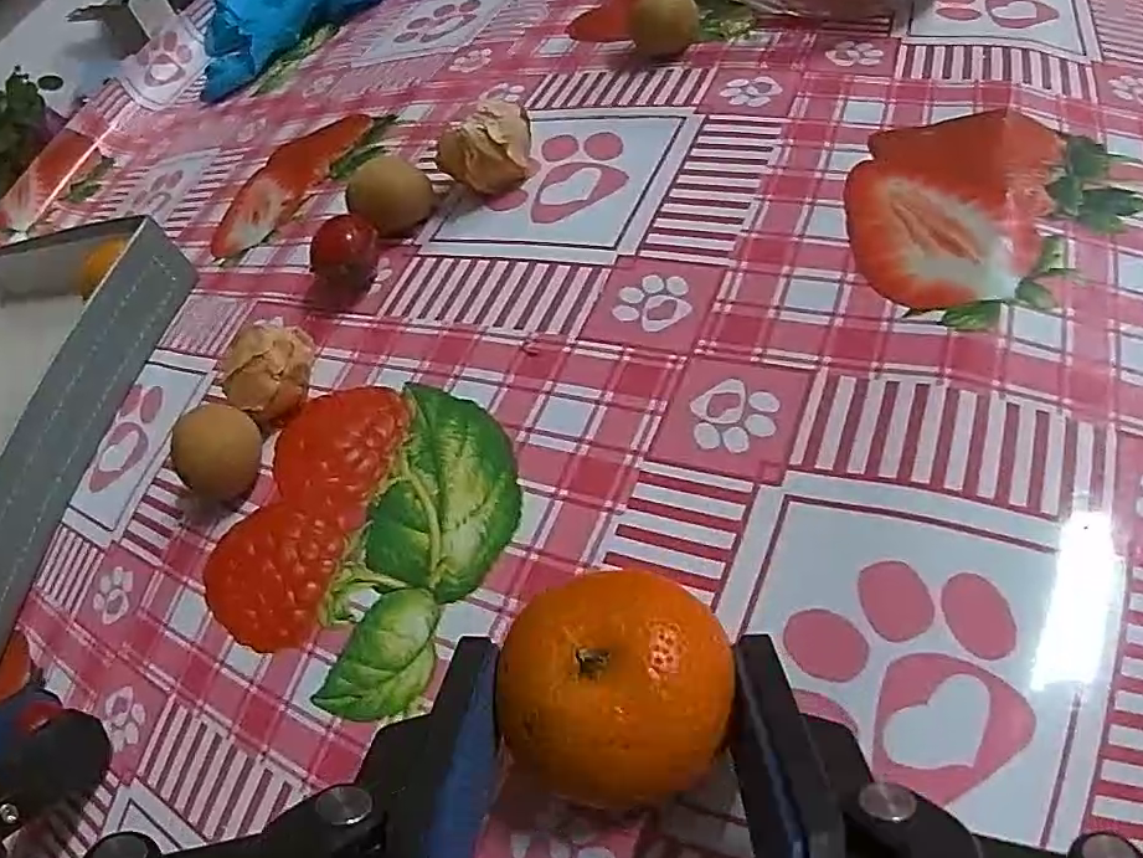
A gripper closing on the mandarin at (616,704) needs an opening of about 34 millimeters.
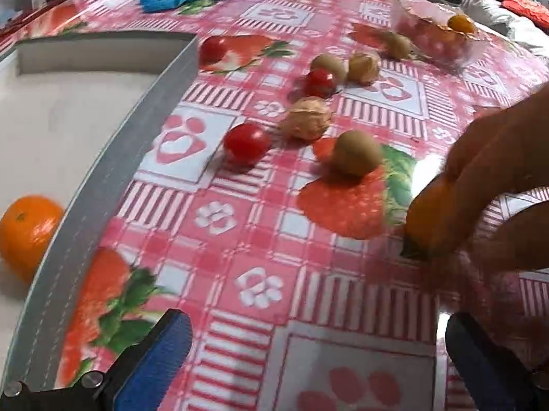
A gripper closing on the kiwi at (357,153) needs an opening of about 27 millimeters.
